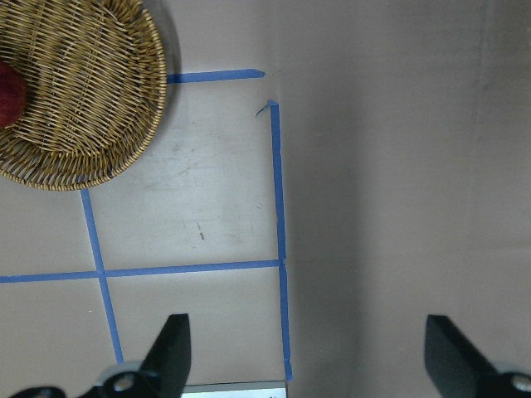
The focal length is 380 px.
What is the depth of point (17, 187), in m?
0.462
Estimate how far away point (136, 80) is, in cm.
42.1
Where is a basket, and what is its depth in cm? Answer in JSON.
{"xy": [87, 57], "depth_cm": 41.5}
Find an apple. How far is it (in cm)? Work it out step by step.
Pixel: (12, 82)
Edge pixels: (13, 69), (13, 123)
Size in the image = 123 - 69 = 54 px
Real size ≈ 5.5 cm
Depth = focal length · real size / size in the image = 380 · 5.5 / 54 = 38.7 cm
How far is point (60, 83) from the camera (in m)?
0.422
